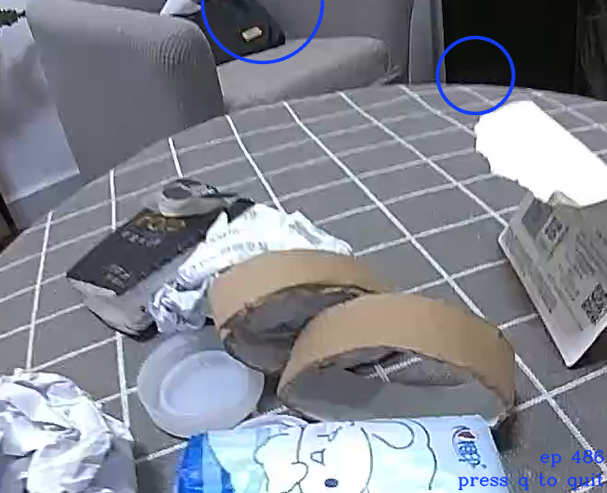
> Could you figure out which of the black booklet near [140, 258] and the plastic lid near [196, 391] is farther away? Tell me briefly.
The black booklet is farther.
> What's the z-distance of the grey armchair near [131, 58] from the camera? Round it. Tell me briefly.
Estimated at 84 cm.
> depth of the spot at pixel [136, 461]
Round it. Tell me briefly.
It's 16 cm away.
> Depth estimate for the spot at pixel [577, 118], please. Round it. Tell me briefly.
I'd estimate 33 cm.
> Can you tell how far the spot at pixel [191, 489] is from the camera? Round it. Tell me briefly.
Somewhere near 11 cm.
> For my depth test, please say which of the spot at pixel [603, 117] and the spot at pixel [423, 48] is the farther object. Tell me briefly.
The spot at pixel [423, 48].
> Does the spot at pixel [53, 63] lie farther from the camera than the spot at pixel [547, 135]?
Yes.
